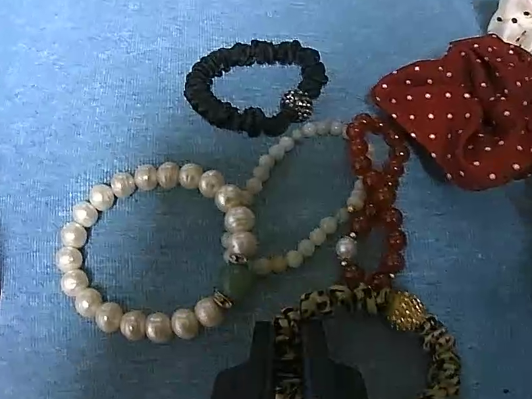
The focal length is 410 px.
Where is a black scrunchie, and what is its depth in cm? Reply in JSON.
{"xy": [221, 114], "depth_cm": 15.5}
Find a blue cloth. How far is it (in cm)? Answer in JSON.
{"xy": [93, 4], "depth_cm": 18.2}
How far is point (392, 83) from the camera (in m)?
0.15
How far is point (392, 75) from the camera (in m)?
0.15
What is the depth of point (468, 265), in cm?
14.3
